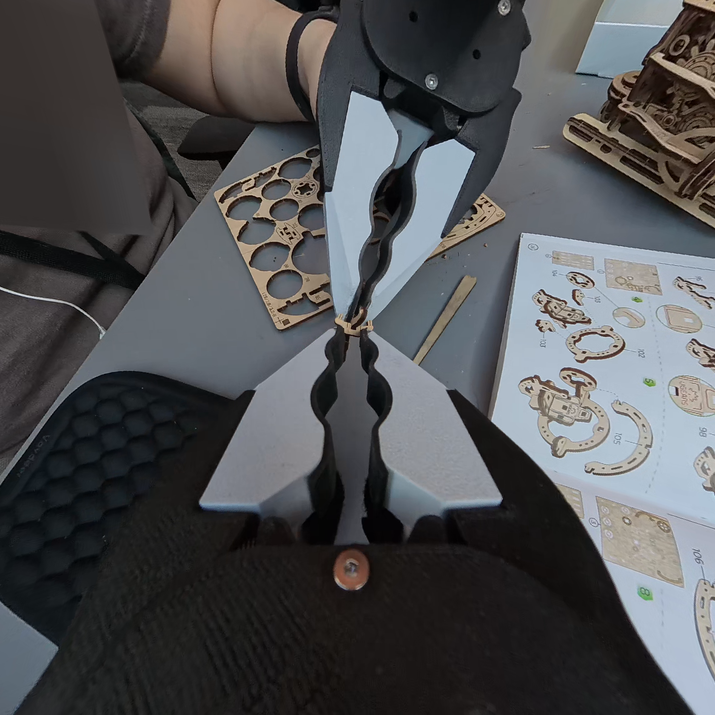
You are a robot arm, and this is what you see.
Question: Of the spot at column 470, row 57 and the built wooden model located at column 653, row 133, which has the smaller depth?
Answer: The spot at column 470, row 57.

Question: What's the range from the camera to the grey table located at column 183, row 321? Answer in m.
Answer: 0.222 m.

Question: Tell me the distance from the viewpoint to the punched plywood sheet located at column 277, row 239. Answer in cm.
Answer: 23.7 cm.

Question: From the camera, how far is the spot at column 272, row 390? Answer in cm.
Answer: 9.6 cm.

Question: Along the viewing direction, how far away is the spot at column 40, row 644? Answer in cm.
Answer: 14.8 cm.

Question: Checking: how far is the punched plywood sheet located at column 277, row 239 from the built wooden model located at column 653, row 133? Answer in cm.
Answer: 25.3 cm.

